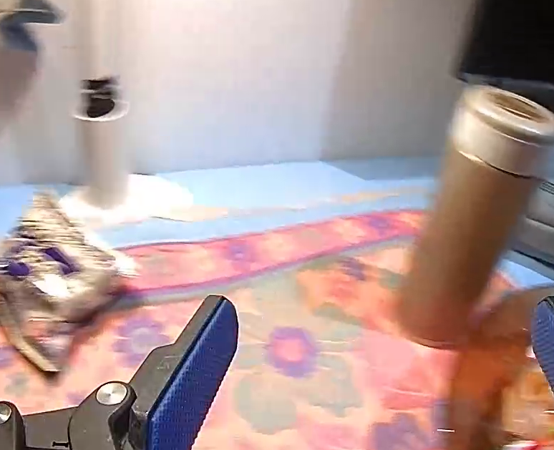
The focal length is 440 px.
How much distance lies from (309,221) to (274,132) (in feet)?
0.451

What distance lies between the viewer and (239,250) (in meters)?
0.396

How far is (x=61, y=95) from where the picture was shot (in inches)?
16.57

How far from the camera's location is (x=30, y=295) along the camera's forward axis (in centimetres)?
29.1

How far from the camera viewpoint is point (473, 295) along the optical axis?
30.2 centimetres

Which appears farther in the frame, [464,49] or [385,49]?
[385,49]

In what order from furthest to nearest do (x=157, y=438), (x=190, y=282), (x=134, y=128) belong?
(x=134, y=128) > (x=190, y=282) > (x=157, y=438)

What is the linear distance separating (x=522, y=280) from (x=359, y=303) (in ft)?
0.632

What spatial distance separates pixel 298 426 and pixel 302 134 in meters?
0.353

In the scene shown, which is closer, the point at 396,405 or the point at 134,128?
the point at 396,405

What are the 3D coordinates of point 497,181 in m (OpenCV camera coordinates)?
(0.131, -0.025, 0.240)

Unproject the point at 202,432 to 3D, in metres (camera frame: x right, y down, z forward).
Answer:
(-0.056, 0.139, 0.273)

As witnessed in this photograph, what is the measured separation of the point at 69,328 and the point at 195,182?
24.3cm

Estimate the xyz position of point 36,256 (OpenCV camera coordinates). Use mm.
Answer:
(-186, 27, 301)

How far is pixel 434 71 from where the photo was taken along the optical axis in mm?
510

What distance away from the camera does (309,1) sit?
0.423 meters

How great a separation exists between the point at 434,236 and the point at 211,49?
0.980 feet

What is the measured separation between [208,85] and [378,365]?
0.329 metres

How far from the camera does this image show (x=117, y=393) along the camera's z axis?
0.265ft

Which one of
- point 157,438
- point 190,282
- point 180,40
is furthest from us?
point 180,40

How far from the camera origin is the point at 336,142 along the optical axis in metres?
0.550

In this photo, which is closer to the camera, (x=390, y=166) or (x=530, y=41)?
(x=530, y=41)

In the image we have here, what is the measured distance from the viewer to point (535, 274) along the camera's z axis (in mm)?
420
